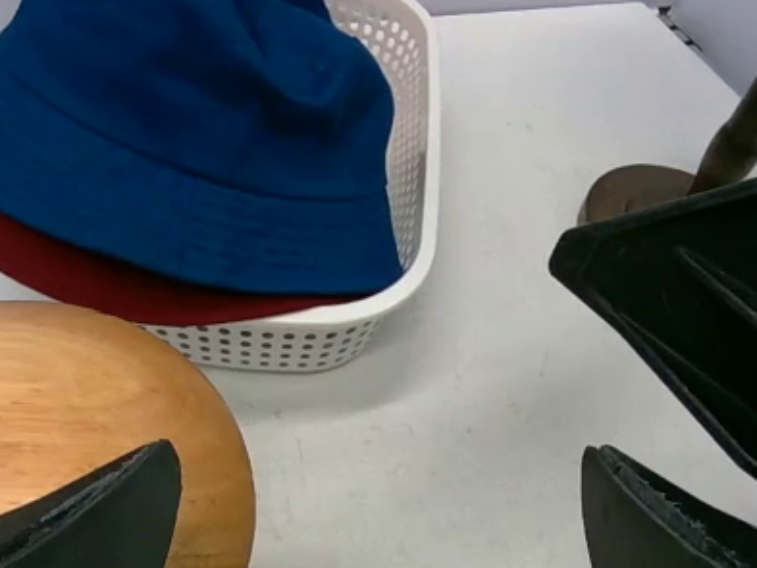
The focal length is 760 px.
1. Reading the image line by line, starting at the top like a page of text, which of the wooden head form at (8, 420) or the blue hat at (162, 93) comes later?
the wooden head form
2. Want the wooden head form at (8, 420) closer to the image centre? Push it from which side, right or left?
left
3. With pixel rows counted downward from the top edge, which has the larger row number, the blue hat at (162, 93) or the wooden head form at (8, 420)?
the wooden head form
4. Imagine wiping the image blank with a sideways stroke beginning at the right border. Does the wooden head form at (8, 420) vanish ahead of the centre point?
no
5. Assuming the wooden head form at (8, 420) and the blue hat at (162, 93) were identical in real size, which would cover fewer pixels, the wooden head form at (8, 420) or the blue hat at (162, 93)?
the blue hat
